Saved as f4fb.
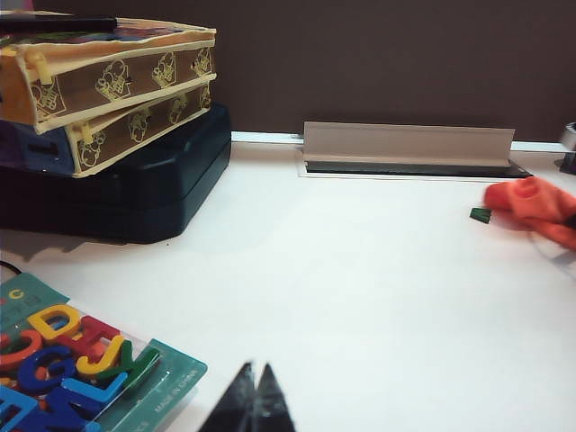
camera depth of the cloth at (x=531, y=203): 48.7 centimetres
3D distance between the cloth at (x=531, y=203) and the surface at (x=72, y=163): 49.0 centimetres
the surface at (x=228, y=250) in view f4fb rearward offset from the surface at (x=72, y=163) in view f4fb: 8.1 centimetres
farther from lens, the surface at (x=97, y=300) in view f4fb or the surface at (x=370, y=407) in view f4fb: the surface at (x=97, y=300) in view f4fb
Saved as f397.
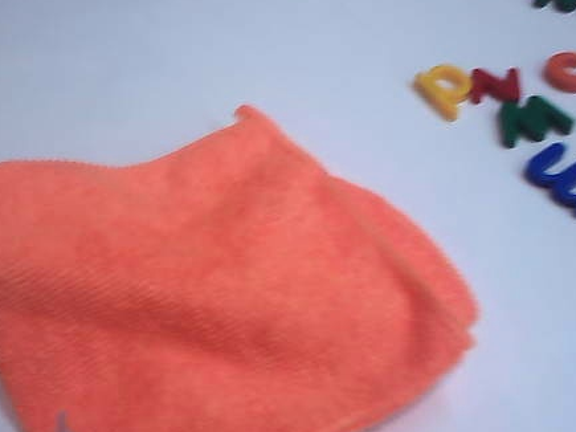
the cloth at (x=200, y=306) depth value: 20.1 centimetres
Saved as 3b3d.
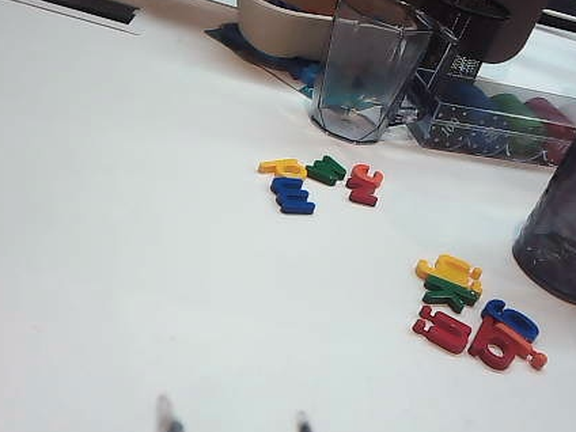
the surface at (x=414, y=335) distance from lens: 33.4 centimetres
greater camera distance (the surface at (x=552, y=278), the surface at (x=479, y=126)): the surface at (x=479, y=126)
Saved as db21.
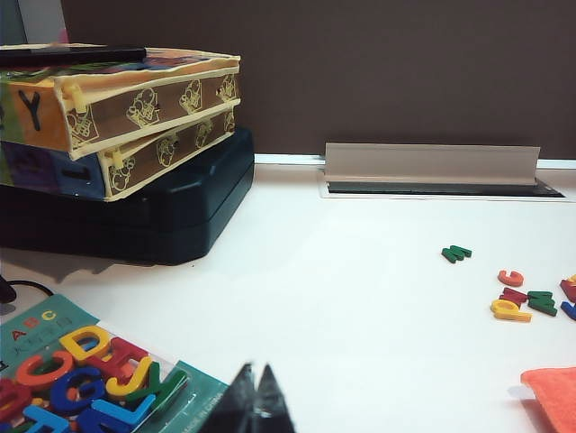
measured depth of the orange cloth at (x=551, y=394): 27.4 centimetres
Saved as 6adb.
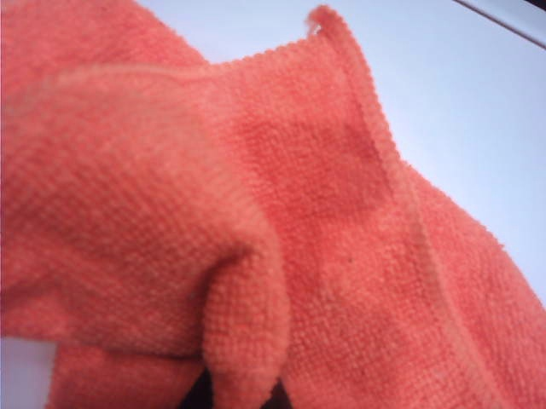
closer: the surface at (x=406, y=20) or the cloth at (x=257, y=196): the cloth at (x=257, y=196)
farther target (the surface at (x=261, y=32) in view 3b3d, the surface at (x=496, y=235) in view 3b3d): the surface at (x=261, y=32) in view 3b3d
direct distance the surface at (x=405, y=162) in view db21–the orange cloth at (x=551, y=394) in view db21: 48.2 centimetres
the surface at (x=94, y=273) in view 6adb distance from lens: 8.7 centimetres
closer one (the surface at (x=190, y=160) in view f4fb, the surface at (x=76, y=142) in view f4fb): the surface at (x=76, y=142) in view f4fb
